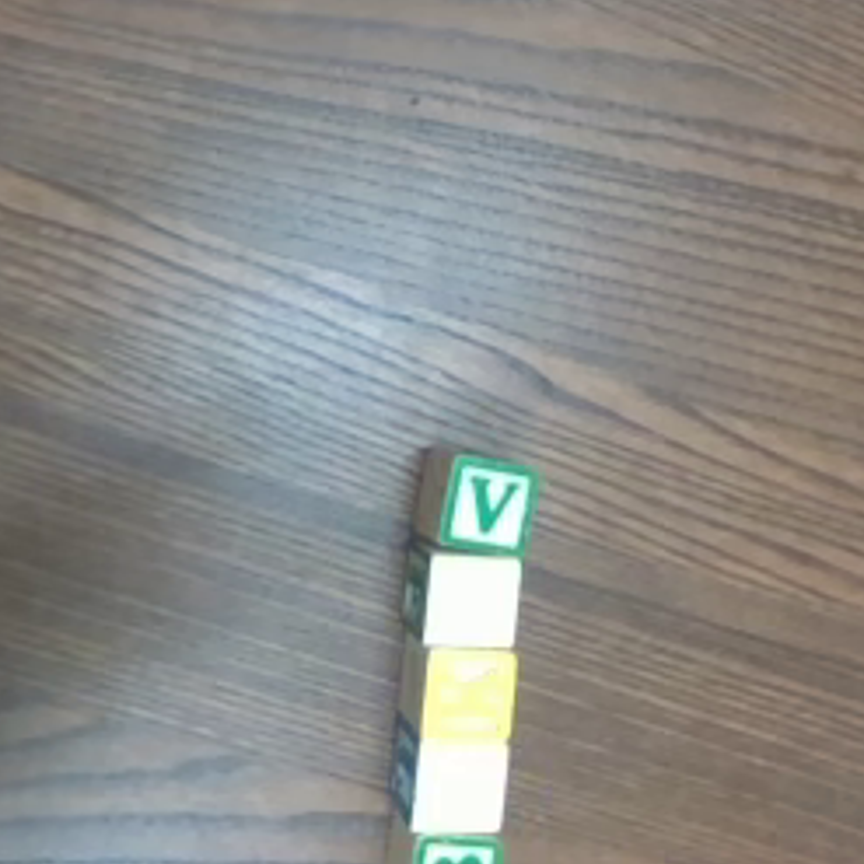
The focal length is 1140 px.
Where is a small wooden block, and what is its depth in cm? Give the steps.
Pixel: (463, 589)
Edges: (407, 592), (515, 606)
Size in the image = √((515 − 407)² + (606 − 592)²) = 109 px
Actual size ≈ 3.5 cm
Depth = focal length × actual size ÷ size in the image = 1140 × 3.5 ÷ 109 = 36.6 cm
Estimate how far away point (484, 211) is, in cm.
39.7
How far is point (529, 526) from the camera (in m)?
0.400
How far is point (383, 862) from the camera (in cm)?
39.3
